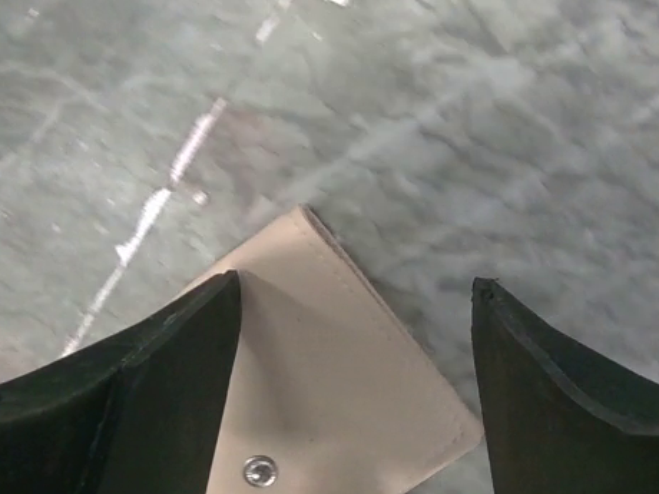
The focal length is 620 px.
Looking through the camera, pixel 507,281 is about 15.9 centimetres away.
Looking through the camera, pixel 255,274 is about 15.8 centimetres away.
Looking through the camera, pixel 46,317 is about 17.4 centimetres away.
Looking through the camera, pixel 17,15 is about 15.3 centimetres away.
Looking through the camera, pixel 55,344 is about 17.6 centimetres away.
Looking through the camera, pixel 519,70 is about 14.5 centimetres away.
